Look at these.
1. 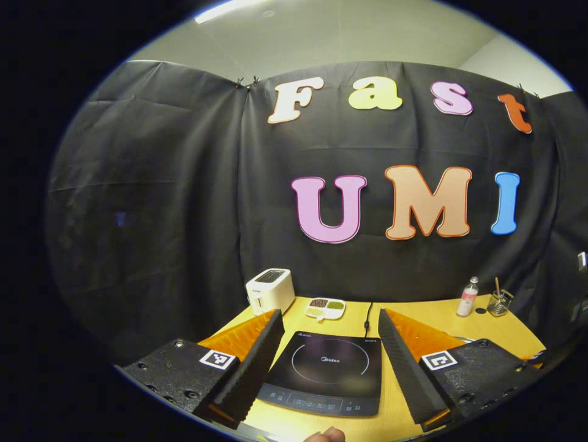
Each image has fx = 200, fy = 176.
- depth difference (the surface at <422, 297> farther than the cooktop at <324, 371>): 307 mm.
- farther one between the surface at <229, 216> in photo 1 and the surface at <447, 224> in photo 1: The surface at <229, 216> in photo 1.
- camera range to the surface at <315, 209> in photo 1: 781 mm.
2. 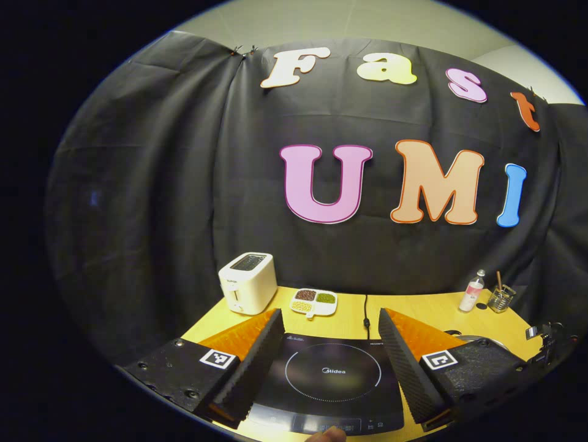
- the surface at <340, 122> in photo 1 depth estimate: 702 mm.
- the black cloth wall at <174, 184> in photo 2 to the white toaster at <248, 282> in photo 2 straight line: 474 mm.
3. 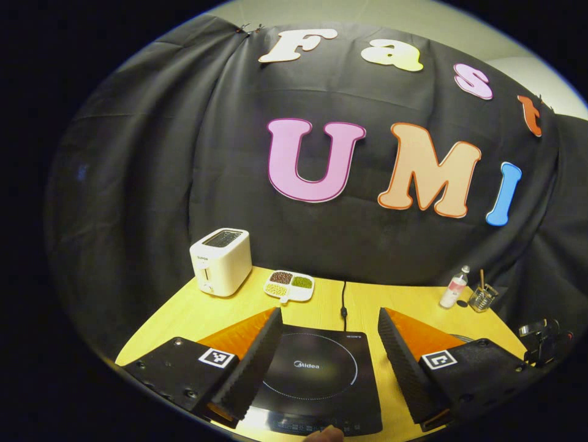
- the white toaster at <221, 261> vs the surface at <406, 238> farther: The surface at <406, 238>.
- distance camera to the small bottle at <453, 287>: 445 mm.
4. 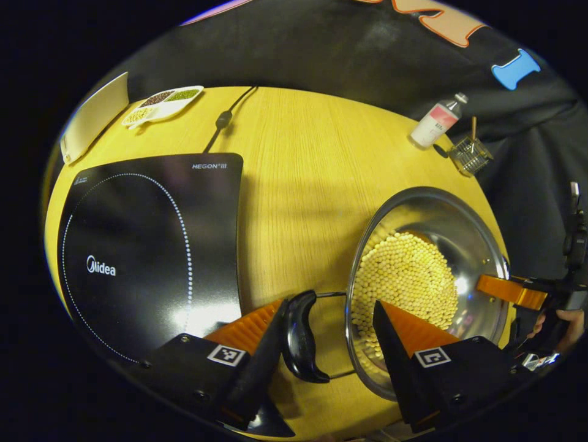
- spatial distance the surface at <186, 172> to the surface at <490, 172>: 1078 mm.
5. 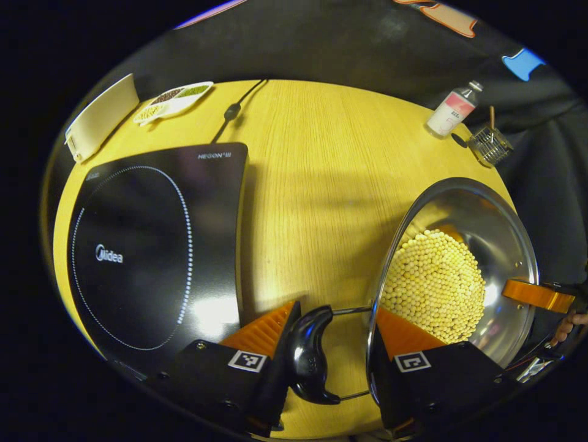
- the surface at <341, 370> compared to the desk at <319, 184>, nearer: The surface at <341, 370>.
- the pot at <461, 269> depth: 159 mm.
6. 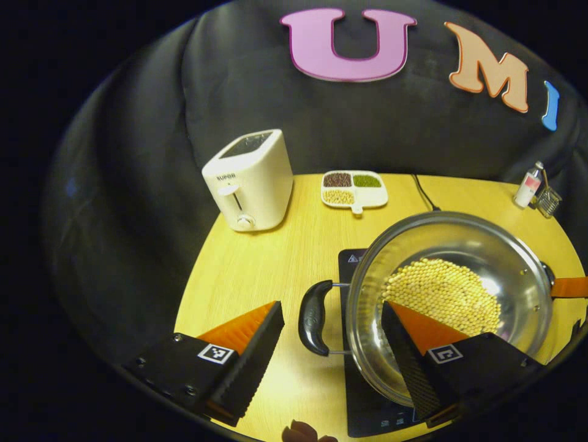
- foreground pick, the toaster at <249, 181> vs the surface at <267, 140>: The toaster at <249, 181>.
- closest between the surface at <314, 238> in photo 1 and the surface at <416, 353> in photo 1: The surface at <416, 353> in photo 1.
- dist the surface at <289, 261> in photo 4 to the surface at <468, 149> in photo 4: 519 mm.
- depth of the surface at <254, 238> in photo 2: 744 mm.
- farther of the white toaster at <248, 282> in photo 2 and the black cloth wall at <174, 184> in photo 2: The black cloth wall.
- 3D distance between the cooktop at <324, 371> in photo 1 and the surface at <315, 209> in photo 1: 644 mm.
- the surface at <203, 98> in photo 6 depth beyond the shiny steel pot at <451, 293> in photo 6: 213 mm.
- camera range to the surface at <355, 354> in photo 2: 314 mm.
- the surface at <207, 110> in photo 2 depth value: 650 mm.
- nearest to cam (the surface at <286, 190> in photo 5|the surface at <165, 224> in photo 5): The surface at <165, 224> in photo 5.
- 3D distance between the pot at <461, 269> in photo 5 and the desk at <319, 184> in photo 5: 206 mm.
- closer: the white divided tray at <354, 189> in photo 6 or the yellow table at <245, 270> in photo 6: The yellow table.
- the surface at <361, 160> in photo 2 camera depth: 562 mm.
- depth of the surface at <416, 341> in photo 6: 67 mm.
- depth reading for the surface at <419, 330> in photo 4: 80 mm.
